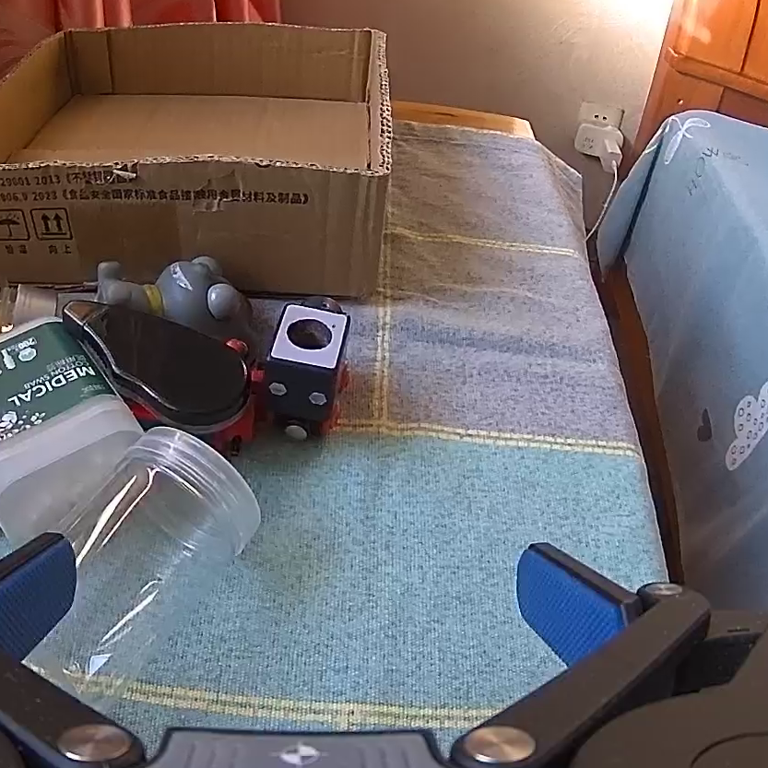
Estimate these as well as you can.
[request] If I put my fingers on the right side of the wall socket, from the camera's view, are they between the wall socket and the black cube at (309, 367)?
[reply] no
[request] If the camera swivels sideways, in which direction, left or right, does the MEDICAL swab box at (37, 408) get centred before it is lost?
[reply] left
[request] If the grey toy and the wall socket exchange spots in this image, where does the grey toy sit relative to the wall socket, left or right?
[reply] right
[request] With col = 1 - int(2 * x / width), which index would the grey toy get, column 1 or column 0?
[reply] column 1
